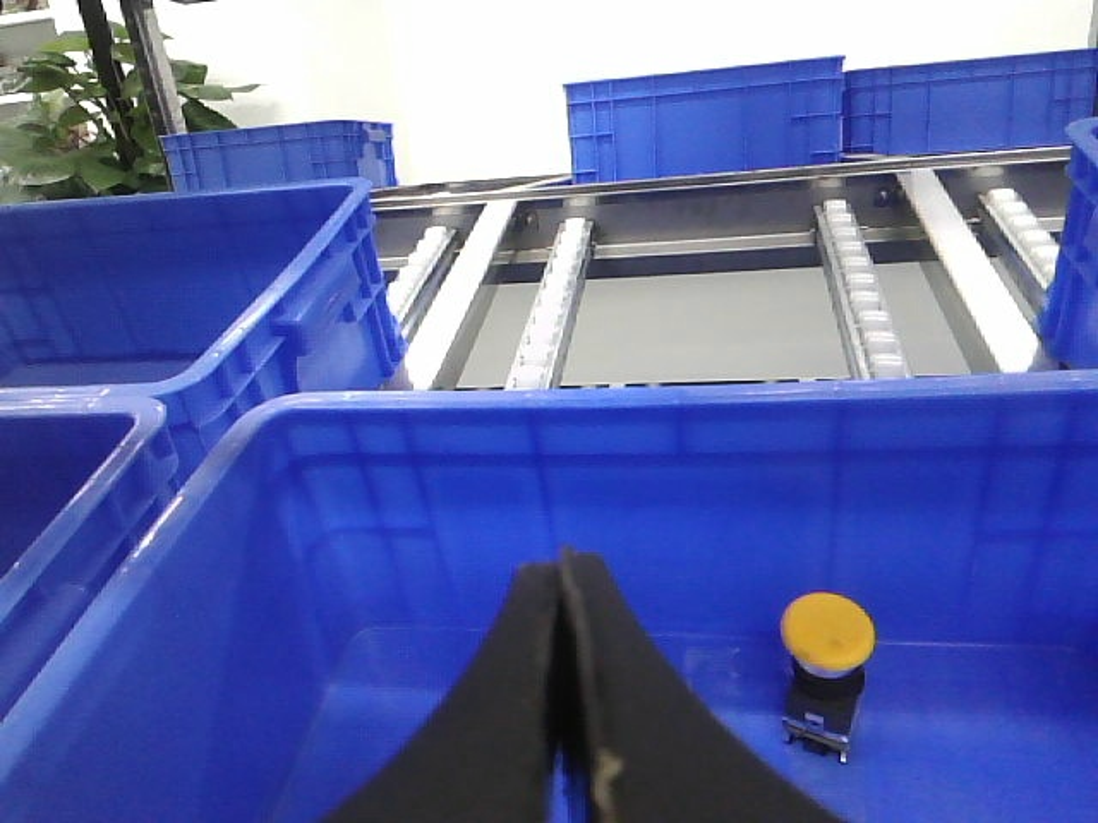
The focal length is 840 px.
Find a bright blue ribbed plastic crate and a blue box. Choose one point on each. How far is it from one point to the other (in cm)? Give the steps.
Bright blue ribbed plastic crate: pixel (265, 155), depth ≈ 178.1 cm
Blue box: pixel (215, 304), depth ≈ 78.6 cm
Gap in the image plane ≈ 50.1 cm
Depth gap = 178.1 − 78.6 = 99.5 cm
Total distance = √(gap in the image plane² + depth gap²) = √(50.1² + 99.5²) = 111.4 cm
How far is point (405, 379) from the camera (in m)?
0.727
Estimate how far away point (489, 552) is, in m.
0.455
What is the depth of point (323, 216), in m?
0.720
